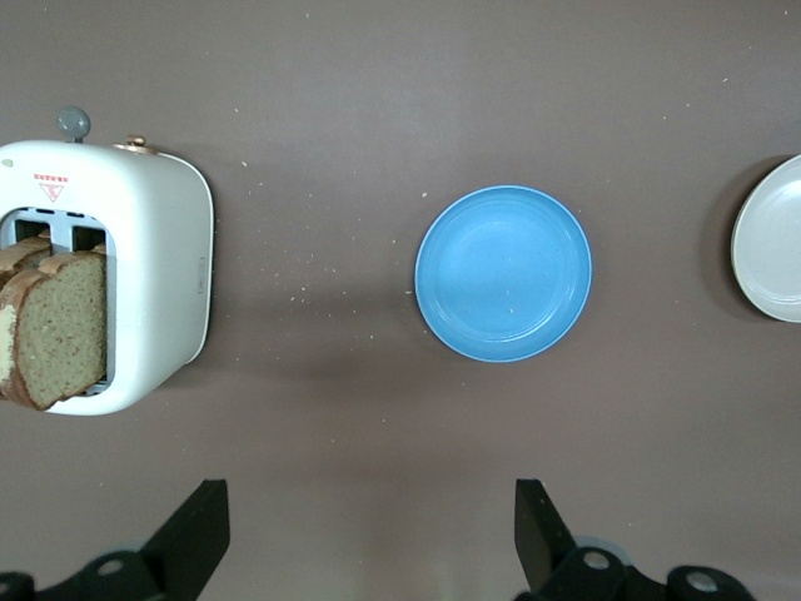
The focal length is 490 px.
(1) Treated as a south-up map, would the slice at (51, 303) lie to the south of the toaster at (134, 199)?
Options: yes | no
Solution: no
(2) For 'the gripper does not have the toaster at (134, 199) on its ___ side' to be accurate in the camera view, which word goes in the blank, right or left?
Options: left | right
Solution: right
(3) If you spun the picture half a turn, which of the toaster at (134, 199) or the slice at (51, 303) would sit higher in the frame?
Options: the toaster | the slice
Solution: the slice
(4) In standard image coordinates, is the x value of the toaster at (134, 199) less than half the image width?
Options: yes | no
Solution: yes
